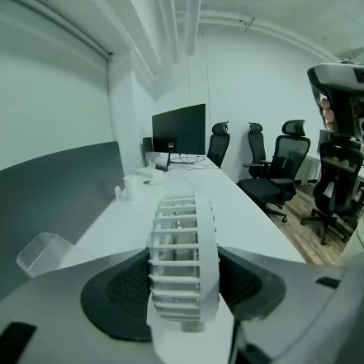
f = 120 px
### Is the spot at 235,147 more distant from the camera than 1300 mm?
yep

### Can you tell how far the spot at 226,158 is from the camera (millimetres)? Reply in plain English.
From the lens, the spot at 226,158 is about 2074 mm away.

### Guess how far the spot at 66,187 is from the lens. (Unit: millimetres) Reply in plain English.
The distance from the camera to the spot at 66,187 is 257 mm.

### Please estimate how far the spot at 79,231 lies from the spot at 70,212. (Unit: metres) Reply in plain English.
From the spot at 79,231 to the spot at 70,212 it is 0.069 m.

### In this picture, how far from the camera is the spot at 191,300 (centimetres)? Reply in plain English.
The distance from the camera to the spot at 191,300 is 6.4 cm.

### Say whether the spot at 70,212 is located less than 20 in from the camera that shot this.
yep

